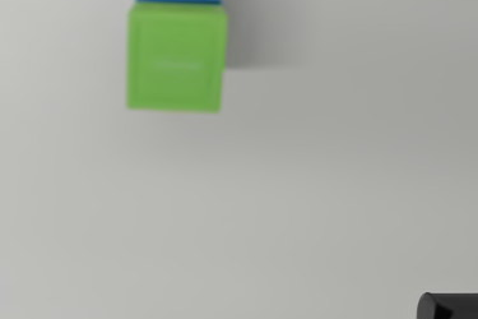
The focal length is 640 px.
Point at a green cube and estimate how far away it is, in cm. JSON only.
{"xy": [176, 38], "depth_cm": 35.3}
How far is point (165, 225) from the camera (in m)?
0.499
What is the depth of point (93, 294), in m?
0.516
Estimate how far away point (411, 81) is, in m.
0.464
